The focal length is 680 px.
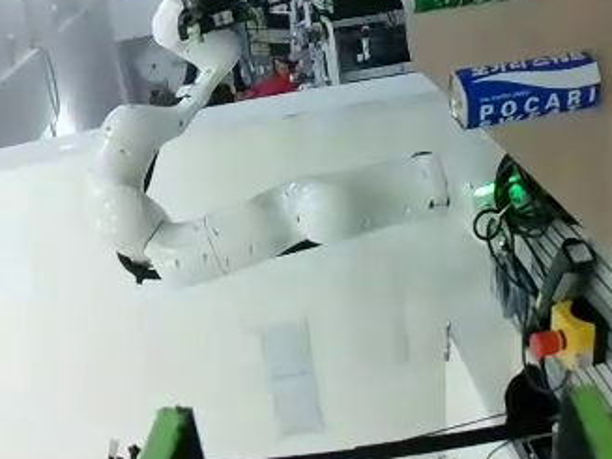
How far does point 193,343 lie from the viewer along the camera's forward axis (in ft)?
7.797

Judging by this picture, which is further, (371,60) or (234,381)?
(371,60)

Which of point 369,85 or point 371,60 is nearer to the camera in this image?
point 369,85

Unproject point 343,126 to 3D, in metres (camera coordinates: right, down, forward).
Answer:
(0.113, -0.312, 2.037)

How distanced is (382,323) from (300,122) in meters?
0.844

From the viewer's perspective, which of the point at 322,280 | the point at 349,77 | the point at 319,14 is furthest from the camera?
the point at 349,77

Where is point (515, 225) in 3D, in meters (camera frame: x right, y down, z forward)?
(0.325, -0.004, 1.018)

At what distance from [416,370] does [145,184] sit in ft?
5.611

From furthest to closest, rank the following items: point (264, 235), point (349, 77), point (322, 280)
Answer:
point (349, 77), point (322, 280), point (264, 235)

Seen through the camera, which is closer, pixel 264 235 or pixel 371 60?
pixel 264 235

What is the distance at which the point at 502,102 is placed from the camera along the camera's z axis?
527 millimetres

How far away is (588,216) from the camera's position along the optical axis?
0.608 metres

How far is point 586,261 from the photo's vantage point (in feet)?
2.826

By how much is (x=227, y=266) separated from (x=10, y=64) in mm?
2827

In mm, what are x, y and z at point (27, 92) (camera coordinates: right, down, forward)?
(-1561, -746, 3514)

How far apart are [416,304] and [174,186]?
3.182 ft

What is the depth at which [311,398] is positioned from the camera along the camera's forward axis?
2.558 meters

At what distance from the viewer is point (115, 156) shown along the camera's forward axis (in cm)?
110.7

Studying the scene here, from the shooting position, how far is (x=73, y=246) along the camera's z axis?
2.149 m

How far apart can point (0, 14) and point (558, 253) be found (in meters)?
3.290

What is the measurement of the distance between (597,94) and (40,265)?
2.009 m

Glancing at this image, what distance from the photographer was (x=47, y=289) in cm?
221.2

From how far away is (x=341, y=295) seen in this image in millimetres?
2364
